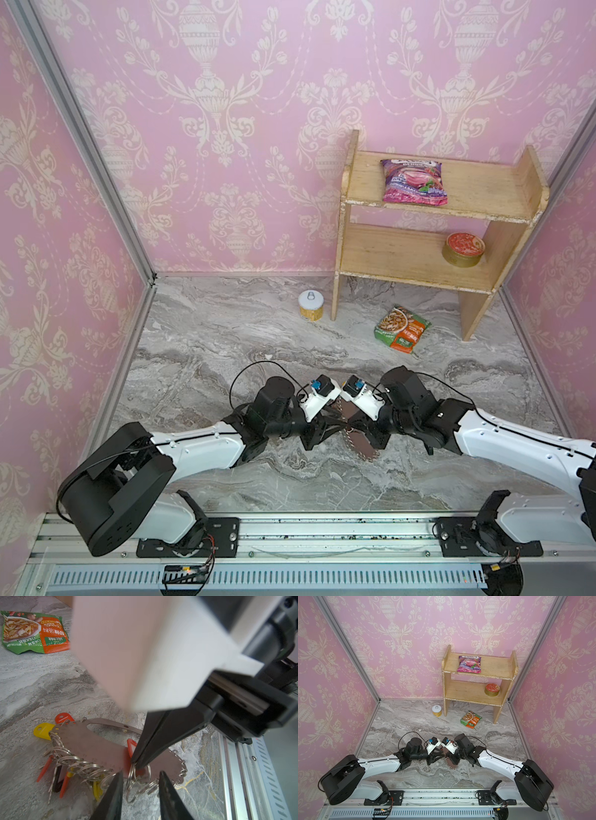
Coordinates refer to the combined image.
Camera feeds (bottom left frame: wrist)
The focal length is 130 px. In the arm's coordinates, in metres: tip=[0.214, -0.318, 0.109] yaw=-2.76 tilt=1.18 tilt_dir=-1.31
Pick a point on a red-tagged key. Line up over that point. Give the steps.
Red-tagged key: at (131, 746)
Spot straight below the gripper: (131, 785)
Gap right in the image ≈ 0.002 m
Gap up in the image ≈ 0.041 m
Image right, in the arm's axes = (cos(yaw), sin(yaw)) = (cos(-2.76), sin(-2.76)) = (-0.928, -0.372)
Image up, in the arm's axes = (-sin(yaw), cos(yaw)) = (0.372, -0.928)
Move = gap right × image right + gap up × image up = 0.002 × (-0.928, -0.372) + 0.041 × (0.372, -0.928) = (0.013, -0.039) m
New position = tip + move = (0.214, -0.318) + (0.013, -0.039) = (0.227, -0.357) m
Distance to move = √(0.013² + (-0.039)²) = 0.041 m
Lined up before the move (within 0.02 m)? 0.041 ≥ 0.02, so no
